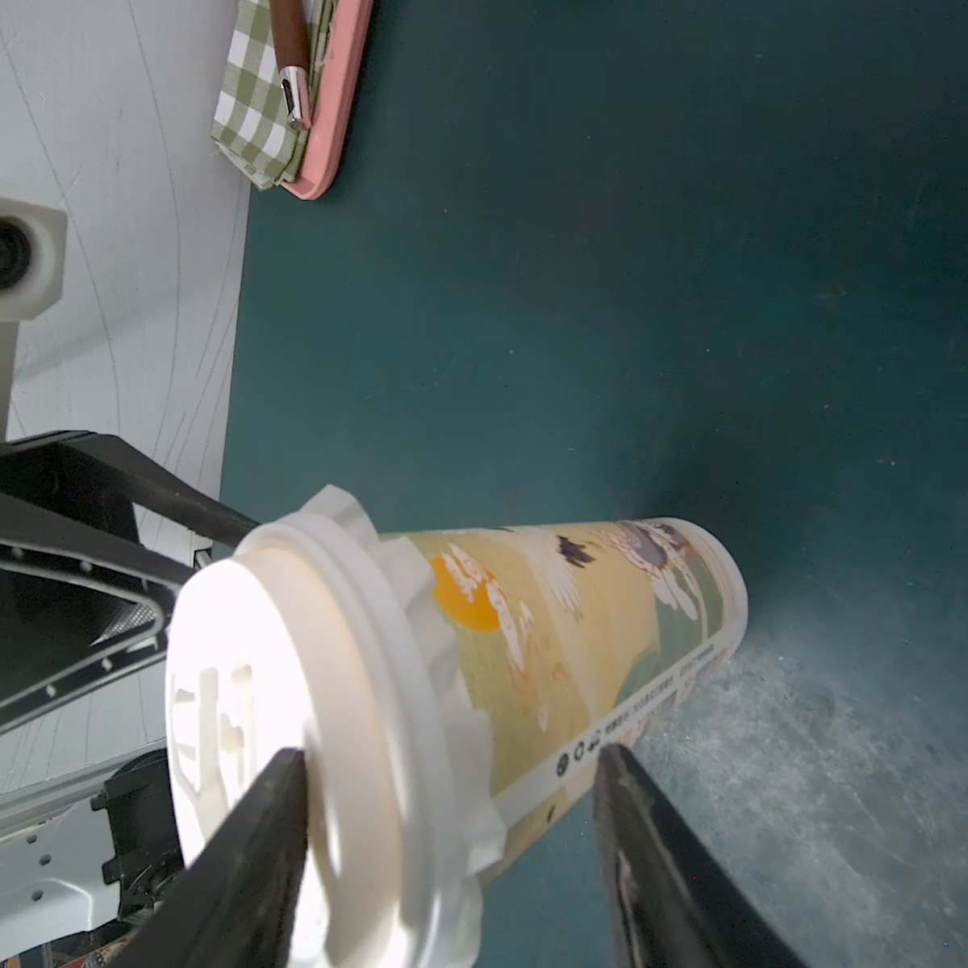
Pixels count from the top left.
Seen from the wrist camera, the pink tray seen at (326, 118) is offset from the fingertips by 8.2 cm left.
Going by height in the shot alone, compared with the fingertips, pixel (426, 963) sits lower.
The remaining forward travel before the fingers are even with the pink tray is 39.9 cm.
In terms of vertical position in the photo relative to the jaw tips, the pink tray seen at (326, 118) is further up.
